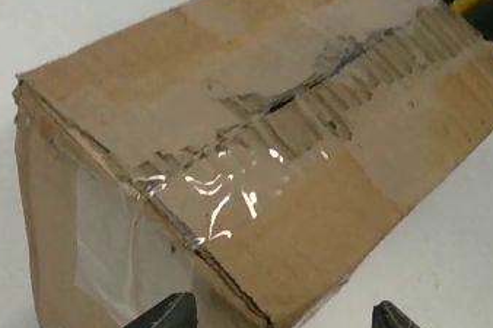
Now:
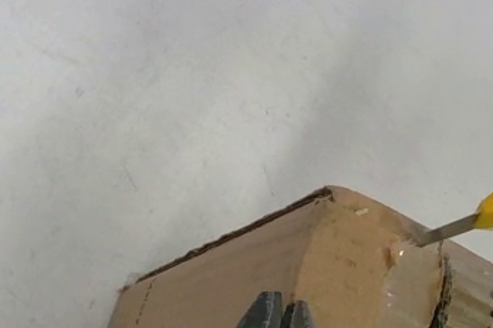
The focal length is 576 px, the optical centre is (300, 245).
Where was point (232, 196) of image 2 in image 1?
hidden
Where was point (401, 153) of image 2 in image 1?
out of view
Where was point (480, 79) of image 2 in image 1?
out of view
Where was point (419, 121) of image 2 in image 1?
out of view
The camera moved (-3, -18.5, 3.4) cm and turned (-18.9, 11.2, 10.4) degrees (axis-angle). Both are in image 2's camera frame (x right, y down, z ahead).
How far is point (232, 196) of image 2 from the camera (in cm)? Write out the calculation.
In image 1: hidden, so can't triangulate
Depth ~ 39.3 cm
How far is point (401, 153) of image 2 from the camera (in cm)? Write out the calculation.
In image 1: out of view, so can't triangulate
Depth ~ 48.9 cm
